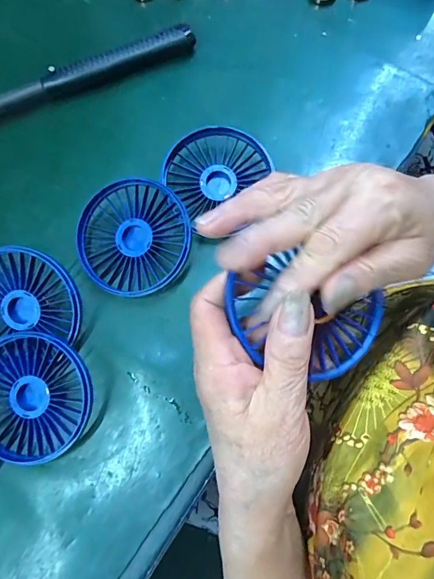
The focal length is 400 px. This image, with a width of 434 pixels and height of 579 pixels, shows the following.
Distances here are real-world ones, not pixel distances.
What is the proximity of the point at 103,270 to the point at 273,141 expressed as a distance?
17.6 cm

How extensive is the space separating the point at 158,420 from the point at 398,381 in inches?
6.53

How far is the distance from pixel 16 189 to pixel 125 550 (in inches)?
11.24

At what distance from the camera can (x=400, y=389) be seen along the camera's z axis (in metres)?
0.236

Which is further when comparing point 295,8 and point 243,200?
point 295,8

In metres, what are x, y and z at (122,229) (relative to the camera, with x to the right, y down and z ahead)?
(-0.070, -0.044, 0.315)

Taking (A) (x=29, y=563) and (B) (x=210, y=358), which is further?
(A) (x=29, y=563)

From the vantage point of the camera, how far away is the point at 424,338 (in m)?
0.247

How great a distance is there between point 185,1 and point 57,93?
0.478 ft

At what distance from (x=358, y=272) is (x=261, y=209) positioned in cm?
5.8

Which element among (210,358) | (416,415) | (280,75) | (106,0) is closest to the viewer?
(210,358)

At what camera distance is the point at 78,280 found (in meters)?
0.322

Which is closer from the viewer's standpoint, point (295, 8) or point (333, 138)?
point (333, 138)

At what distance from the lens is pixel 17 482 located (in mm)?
281

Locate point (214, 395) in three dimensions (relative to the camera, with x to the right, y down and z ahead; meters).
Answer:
(-0.001, 0.051, 0.187)

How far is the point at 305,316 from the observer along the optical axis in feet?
0.584

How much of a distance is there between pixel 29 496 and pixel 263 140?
1.069 ft

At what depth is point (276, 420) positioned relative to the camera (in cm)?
17.7

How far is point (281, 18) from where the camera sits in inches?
14.77

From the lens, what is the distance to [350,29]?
1.211 ft

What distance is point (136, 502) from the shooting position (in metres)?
0.273

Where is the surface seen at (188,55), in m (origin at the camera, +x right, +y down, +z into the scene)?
(-0.023, -0.203, 0.369)

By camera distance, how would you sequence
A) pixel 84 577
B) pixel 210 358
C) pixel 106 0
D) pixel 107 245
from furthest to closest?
1. pixel 106 0
2. pixel 107 245
3. pixel 84 577
4. pixel 210 358
